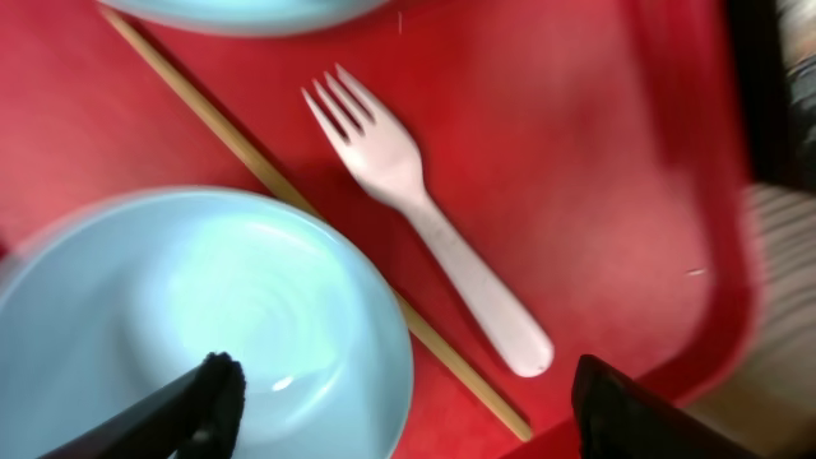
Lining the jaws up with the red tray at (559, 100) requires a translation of 6.6 centimetres right and 4.4 centimetres up.
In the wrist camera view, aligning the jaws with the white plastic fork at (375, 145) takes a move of 1.2 centimetres left and 3.2 centimetres up.
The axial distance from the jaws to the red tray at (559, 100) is 11.6 centimetres.
